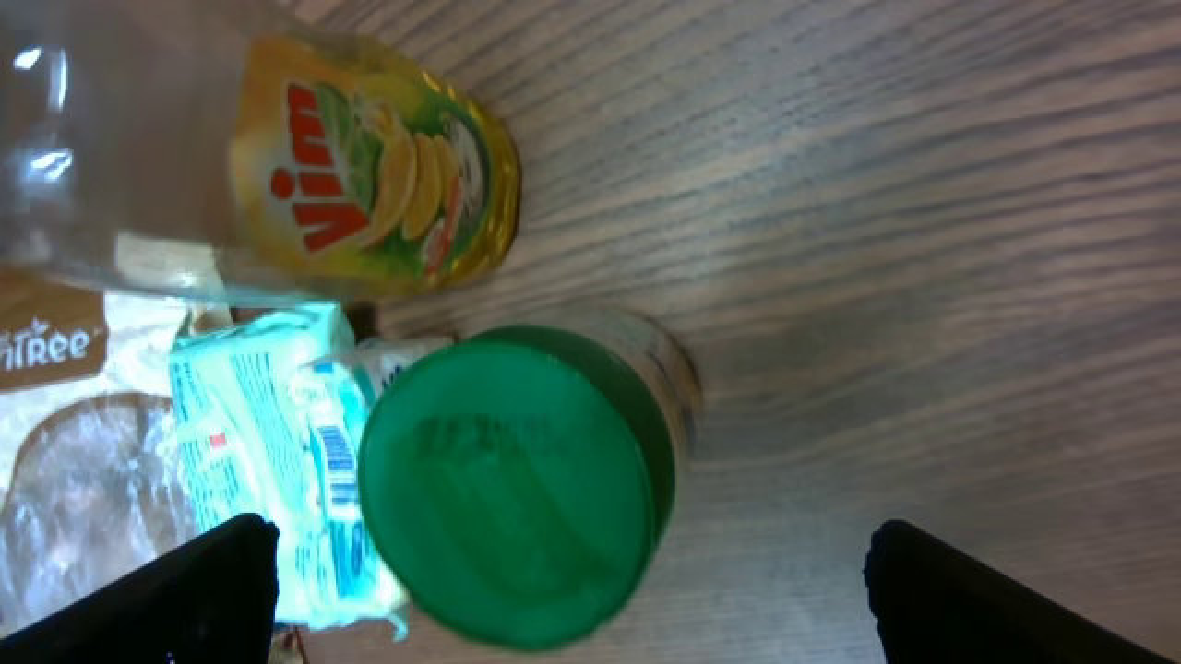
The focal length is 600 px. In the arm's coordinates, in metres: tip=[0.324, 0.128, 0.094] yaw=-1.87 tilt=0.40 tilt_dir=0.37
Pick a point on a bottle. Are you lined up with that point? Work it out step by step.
Bottle: at (248, 166)
Spot straight below the gripper: (610, 501)
Offset right in the image: about -0.056 m
Offset up in the image: about 0.060 m
Image right, in the arm's axes = (cos(yaw), sin(yaw)) = (cos(-1.87), sin(-1.87)) = (-0.295, -0.956)
Image up, in the arm's axes = (-sin(yaw), cos(yaw)) = (0.956, -0.295)
Move = offset right * image right + offset up * image up = -0.056 * (-0.295, -0.956) + 0.060 * (0.956, -0.295) = (0.074, 0.036) m
Goal = tip + move = (0.324, 0.128) + (0.074, 0.036) = (0.398, 0.164) m
Distance to move = sqrt(0.074^2 + 0.036^2) = 0.082 m
Lined up (within 0.02 m)? 0.082 >= 0.02, so no
